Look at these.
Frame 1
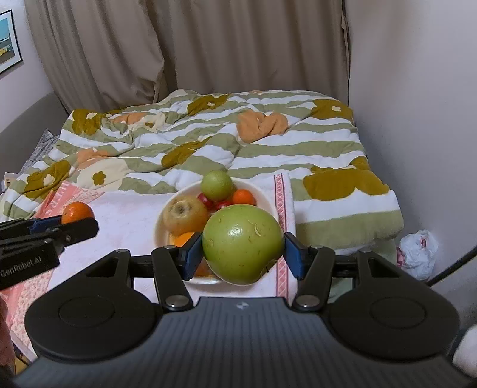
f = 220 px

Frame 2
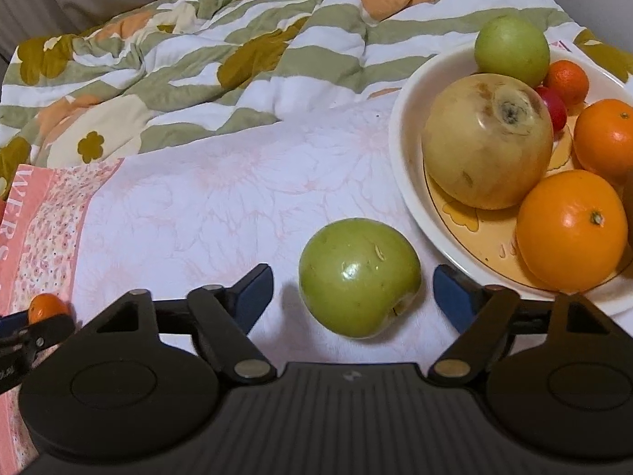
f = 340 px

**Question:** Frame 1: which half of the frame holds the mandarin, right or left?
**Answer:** Left

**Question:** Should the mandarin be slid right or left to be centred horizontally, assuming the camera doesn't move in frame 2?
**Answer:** Left

